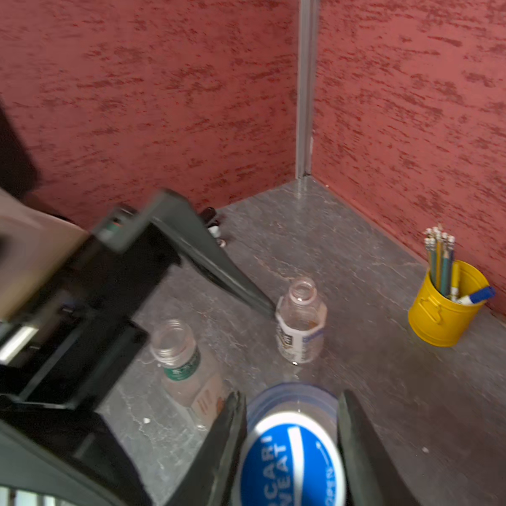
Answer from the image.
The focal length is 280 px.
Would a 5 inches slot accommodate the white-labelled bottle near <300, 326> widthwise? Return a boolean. true
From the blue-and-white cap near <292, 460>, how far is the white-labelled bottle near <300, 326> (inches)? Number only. 10.0
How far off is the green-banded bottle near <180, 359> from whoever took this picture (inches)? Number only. 11.3
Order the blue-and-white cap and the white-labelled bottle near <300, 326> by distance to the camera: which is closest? blue-and-white cap
